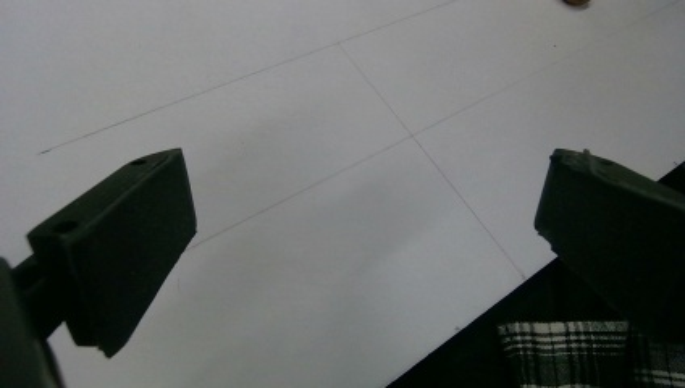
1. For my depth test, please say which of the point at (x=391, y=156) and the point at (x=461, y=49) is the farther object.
The point at (x=461, y=49)
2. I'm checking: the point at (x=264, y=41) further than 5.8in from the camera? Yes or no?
Yes
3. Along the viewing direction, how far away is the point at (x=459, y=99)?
About 9.7in
